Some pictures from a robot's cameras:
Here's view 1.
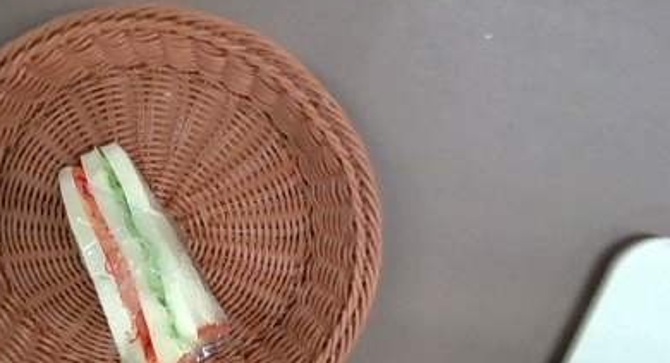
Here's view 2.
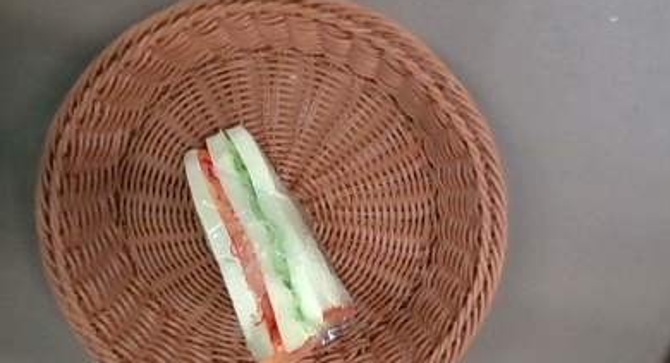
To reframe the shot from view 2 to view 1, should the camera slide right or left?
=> right
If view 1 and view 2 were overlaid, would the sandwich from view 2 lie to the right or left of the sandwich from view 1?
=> right
